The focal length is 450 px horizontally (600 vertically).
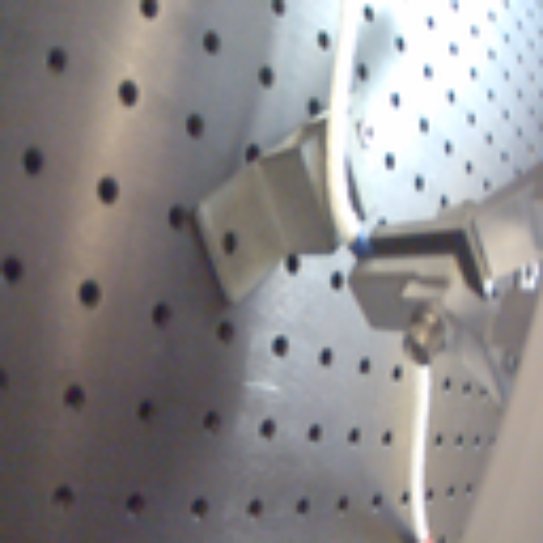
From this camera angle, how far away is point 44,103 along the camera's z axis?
11.3cm

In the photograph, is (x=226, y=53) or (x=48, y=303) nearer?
(x=48, y=303)

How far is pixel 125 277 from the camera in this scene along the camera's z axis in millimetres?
130

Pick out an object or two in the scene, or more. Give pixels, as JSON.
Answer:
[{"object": "cable", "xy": [341, 129]}]

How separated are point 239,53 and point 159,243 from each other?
2.34 inches

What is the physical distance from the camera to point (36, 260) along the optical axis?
0.374ft

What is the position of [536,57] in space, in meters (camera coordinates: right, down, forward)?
(0.226, -0.141, 0.324)

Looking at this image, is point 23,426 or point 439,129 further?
point 439,129

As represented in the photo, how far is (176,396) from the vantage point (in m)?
0.141

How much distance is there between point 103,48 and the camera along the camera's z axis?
0.404 ft

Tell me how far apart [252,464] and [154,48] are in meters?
0.114

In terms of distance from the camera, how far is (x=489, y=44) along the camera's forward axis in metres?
0.267

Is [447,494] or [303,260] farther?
[447,494]

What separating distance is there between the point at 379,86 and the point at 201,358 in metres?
0.124

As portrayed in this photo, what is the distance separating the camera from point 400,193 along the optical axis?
8.10 inches

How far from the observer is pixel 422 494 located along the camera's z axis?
0.701 ft

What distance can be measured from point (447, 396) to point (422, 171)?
97 mm

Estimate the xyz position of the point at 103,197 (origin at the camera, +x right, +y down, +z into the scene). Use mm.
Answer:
(-55, -19, 136)
